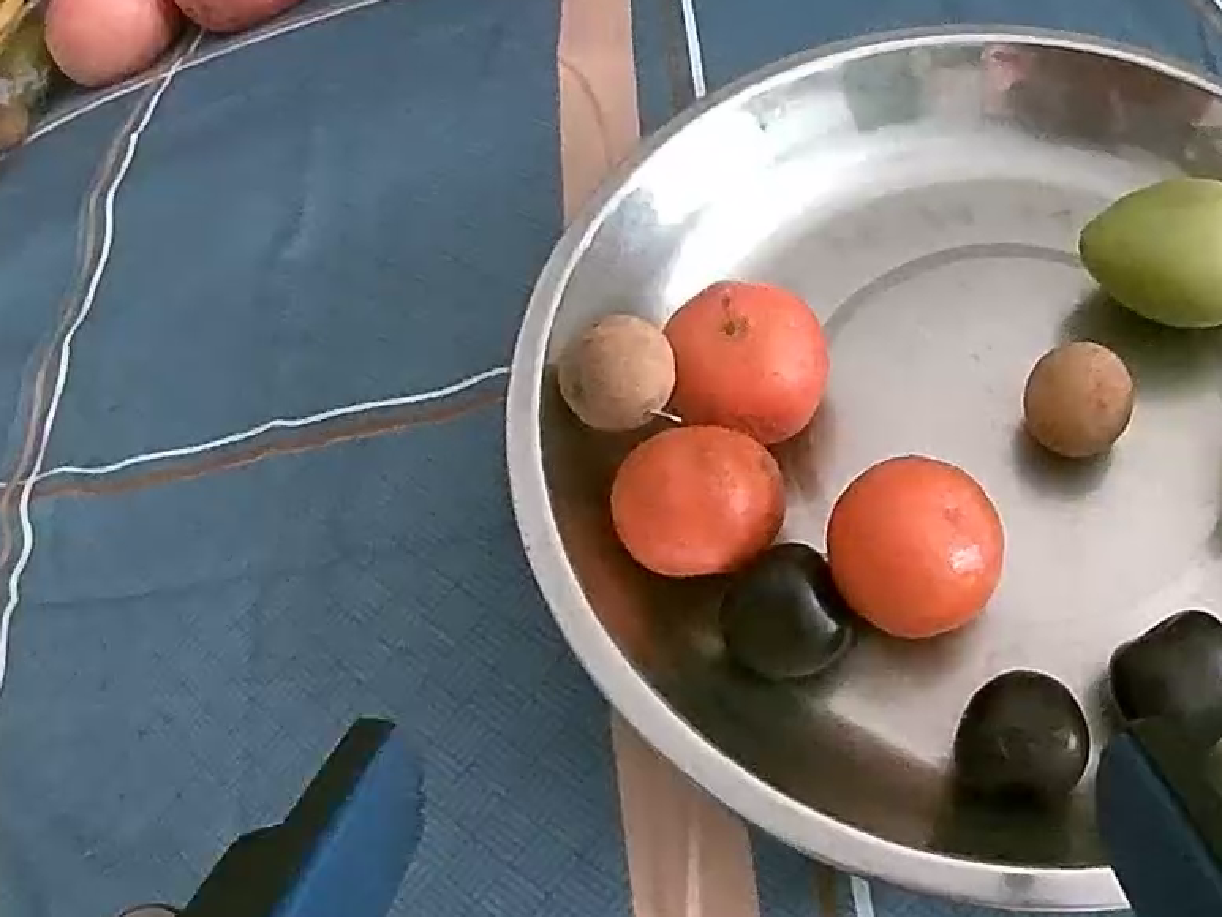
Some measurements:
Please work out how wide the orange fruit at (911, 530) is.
Around 34 mm
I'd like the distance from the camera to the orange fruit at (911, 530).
Around 182 mm
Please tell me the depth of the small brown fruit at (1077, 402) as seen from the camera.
Around 205 mm
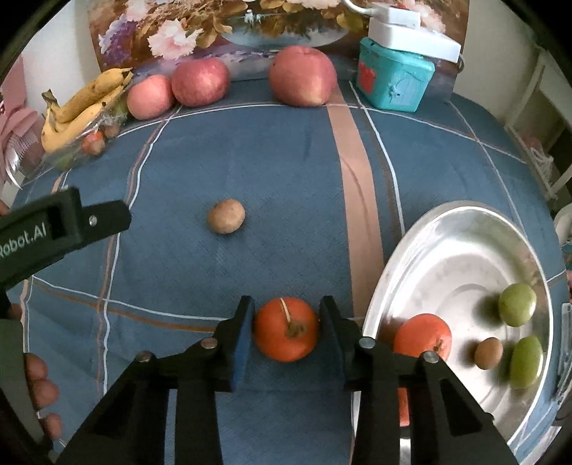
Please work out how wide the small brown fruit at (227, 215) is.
Around 26 mm
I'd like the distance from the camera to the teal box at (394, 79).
Around 167 mm
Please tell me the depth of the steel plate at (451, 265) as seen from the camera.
Around 134 mm
